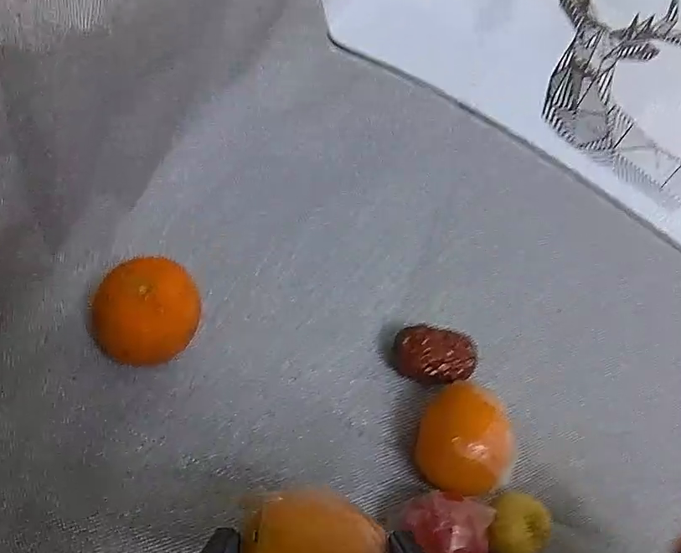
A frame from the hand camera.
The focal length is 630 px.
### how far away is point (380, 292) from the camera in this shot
25.9 centimeters

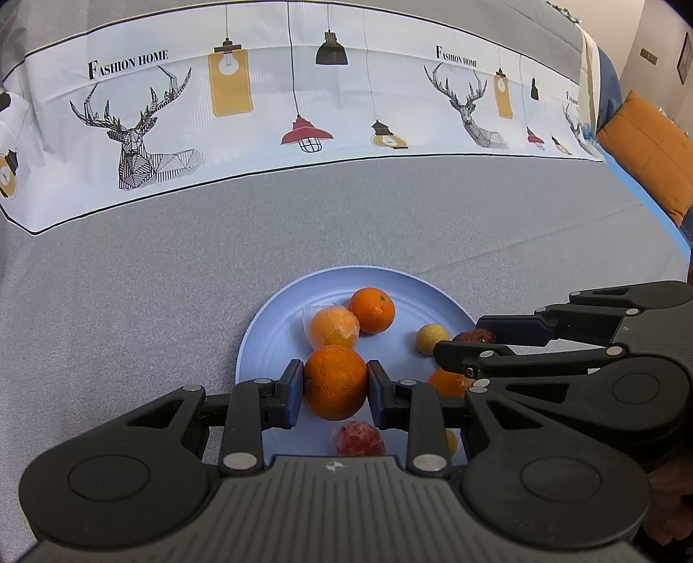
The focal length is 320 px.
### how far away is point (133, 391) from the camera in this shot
20.3 centimeters

